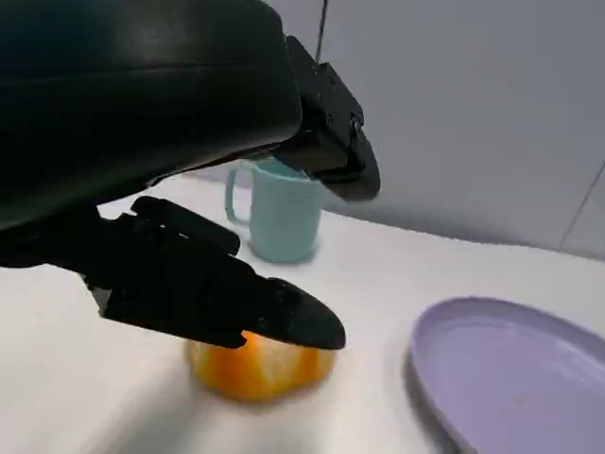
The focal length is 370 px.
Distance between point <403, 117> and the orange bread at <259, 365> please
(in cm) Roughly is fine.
33 cm.

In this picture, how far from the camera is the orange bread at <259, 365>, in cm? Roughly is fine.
23 cm.

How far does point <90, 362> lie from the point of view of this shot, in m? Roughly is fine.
0.24 m.

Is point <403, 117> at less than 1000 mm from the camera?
Yep.

